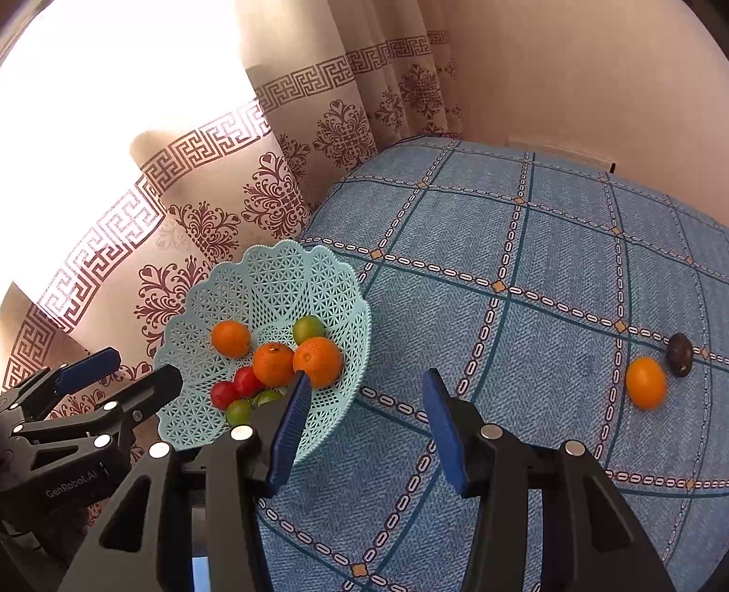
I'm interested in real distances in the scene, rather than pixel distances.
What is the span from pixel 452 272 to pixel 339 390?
146mm

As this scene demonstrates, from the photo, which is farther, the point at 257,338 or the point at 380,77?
the point at 380,77

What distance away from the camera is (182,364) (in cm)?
24.5

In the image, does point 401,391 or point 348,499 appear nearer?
point 348,499

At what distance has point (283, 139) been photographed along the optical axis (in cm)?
43.4

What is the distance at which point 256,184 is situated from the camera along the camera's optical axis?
1.062 feet

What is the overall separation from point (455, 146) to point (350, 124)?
17.4 cm

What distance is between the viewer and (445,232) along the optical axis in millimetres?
292

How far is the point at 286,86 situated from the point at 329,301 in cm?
37.7

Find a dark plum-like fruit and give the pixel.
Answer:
[679,355]

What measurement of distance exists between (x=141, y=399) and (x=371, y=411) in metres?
0.161

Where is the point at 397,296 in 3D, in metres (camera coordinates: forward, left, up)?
(0.265, -0.030, 0.000)

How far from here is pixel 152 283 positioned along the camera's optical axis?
0.236 m

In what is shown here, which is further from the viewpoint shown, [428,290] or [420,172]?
[420,172]

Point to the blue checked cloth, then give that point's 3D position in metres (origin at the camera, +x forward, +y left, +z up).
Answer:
[535,255], at (0.245, -0.165, 0.040)

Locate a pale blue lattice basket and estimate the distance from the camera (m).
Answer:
(275, 279), 0.284 m

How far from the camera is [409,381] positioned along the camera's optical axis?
217mm

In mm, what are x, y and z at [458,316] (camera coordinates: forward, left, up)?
(238, -80, -17)

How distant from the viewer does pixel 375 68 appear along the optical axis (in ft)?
1.357

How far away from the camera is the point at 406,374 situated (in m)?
0.221

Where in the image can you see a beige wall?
(606, 76)
